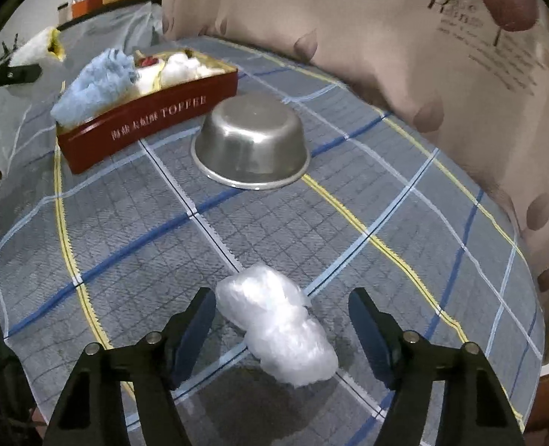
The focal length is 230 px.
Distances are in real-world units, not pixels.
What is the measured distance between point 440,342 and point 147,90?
0.412 m

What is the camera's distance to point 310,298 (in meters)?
0.154

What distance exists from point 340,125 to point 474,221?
0.241 m

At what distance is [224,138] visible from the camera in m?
0.188

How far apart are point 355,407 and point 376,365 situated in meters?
0.081

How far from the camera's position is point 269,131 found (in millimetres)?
188

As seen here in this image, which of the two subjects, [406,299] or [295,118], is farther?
[295,118]

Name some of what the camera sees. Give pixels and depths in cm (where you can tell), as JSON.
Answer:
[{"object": "crumpled white plastic wad", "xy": [279, 324], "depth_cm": 10.5}, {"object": "tin", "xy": [133, 126], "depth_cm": 19.8}, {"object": "light blue cloth", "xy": [96, 79]}]

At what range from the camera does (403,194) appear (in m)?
0.235

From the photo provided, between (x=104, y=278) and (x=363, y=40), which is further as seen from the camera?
(x=363, y=40)

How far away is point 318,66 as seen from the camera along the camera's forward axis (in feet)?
1.256

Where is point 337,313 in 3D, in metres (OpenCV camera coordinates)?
(0.044, 0.064, 0.149)

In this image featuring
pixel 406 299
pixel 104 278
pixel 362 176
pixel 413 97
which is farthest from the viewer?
pixel 413 97

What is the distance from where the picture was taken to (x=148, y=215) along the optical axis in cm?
16.5

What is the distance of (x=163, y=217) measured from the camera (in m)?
0.167

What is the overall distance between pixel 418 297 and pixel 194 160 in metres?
0.243

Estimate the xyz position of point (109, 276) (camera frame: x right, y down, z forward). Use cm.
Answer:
(-11.9, 3.7, 13.1)

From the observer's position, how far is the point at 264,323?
106mm
